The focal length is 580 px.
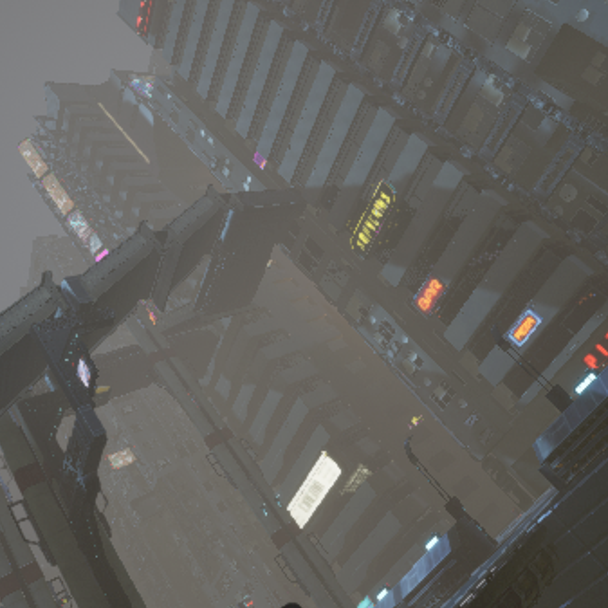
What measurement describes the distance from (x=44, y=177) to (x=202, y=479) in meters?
41.2

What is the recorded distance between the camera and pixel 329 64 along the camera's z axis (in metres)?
38.5

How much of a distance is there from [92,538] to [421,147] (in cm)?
2652

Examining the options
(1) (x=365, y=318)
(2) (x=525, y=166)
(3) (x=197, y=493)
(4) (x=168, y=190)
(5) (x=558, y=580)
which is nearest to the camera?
(5) (x=558, y=580)

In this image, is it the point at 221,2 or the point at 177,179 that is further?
the point at 177,179

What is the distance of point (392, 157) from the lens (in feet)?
119

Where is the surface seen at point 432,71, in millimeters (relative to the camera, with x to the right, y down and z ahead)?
(8308, -14995, 35915)

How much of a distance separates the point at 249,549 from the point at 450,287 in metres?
47.2

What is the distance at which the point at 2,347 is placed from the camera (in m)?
25.9

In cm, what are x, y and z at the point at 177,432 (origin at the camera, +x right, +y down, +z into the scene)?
(-1596, 1639, 7715)

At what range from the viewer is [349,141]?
38701 mm

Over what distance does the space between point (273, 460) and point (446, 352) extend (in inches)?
914

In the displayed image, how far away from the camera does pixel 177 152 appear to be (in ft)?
226

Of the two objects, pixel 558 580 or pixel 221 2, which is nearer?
pixel 558 580

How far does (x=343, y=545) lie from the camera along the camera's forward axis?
50451mm

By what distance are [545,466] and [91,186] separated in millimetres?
58963

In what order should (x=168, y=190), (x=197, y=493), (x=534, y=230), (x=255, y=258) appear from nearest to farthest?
(x=534, y=230), (x=255, y=258), (x=168, y=190), (x=197, y=493)

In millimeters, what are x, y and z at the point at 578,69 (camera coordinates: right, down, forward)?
(16871, -14420, 33506)

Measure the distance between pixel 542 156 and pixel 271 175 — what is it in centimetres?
2389

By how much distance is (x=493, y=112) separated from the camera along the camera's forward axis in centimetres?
3360

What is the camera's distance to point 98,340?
33.2 meters

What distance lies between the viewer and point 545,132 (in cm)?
3142

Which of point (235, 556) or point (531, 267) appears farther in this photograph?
point (235, 556)
